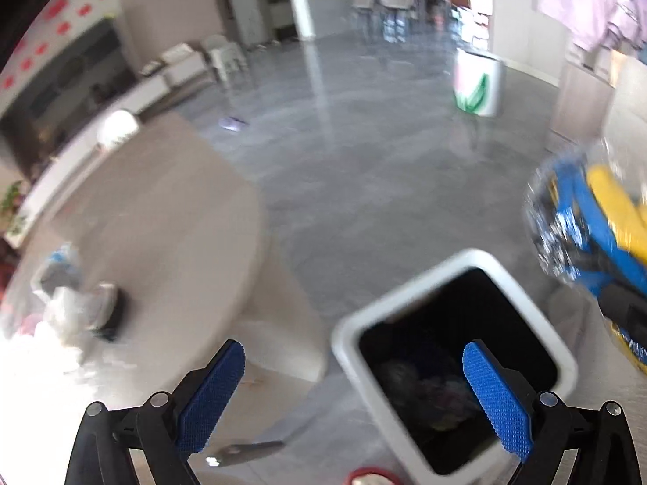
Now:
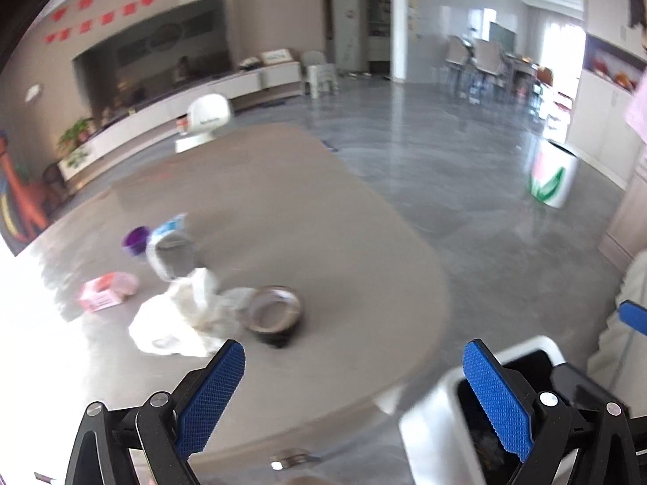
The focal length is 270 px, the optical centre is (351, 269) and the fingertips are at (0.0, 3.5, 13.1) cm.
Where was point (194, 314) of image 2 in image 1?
[60, 331]
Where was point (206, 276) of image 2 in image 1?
[65, 293]
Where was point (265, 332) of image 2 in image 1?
[92, 329]
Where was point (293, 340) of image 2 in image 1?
[120, 330]
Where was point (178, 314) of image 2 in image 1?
[51, 335]
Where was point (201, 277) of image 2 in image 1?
[62, 296]
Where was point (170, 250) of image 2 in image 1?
[48, 280]
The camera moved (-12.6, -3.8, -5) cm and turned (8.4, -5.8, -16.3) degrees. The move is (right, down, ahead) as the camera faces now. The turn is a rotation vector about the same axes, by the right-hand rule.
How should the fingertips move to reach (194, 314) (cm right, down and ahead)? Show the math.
Same point in image 1: (60, 331)
Lens distortion: too large to triangulate
Depth by eye ≈ 20.0 cm
Right of the camera ≈ -13.4 cm
Down from the camera ≈ 3.8 cm
From the fingertips = (right, down, depth) − fingertips = (-13.4, 3.8, 20.0) − (0.0, 3.5, 13.1) = (-13.4, 0.3, 6.9) cm
Is that point where the fingertips would close? no
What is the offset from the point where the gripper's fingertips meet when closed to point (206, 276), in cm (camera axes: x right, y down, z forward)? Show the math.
Same point in image 1: (65, 293)
Lens distortion: too large to triangulate
Depth by eye ≈ 21.8 cm
Right of the camera ≈ -13.1 cm
Down from the camera ≈ 0.6 cm
From the fingertips = (right, down, depth) − fingertips = (-13.1, 0.6, 21.8) − (0.0, 3.5, 13.1) = (-13.1, -2.9, 8.7) cm
Is that point where the fingertips would close? no
